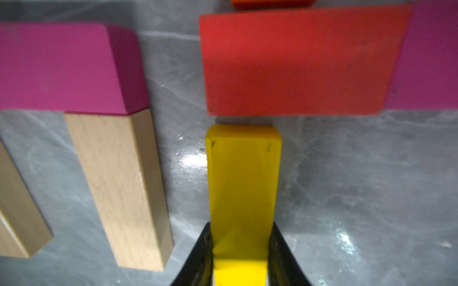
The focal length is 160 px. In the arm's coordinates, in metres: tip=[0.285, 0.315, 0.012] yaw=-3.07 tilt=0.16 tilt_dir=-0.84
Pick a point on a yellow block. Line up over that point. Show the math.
Yellow block: pixel (243, 186)
Going straight down, the gripper lands at: (235, 231)
Error right in the image: about 0.005 m
Error up in the image: about 0.039 m
Image right, in the arm's axes = (cos(yaw), sin(yaw)) = (cos(-3.07), sin(-3.07)) = (-0.997, -0.072)
Image up, in the arm's axes = (-sin(yaw), cos(yaw)) = (0.072, -0.997)
Move = error right * image right + error up * image up = 0.005 * (-0.997, -0.072) + 0.039 * (0.072, -0.997) = (-0.002, -0.039) m
Goal = tip + move = (0.285, 0.315) + (-0.002, -0.039) = (0.283, 0.276) m
Length of the move = sqrt((-0.002)^2 + (-0.039)^2) = 0.039 m
Lined up already (within 0.02 m)? 0.039 >= 0.02, so no
